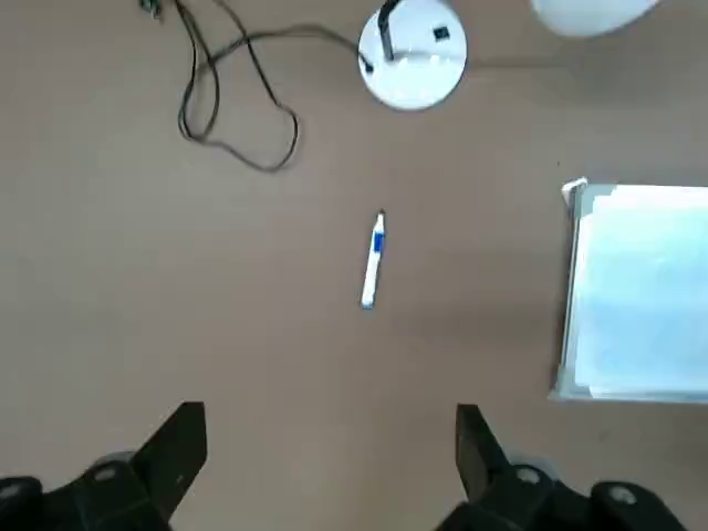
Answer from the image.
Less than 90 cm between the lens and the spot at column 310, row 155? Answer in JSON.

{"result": true}

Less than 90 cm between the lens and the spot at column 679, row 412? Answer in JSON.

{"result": true}

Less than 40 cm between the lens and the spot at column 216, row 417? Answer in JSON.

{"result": false}

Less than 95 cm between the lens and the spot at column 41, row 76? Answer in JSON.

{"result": true}

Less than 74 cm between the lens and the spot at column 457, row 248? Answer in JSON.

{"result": true}

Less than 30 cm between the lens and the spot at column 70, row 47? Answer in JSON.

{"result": false}

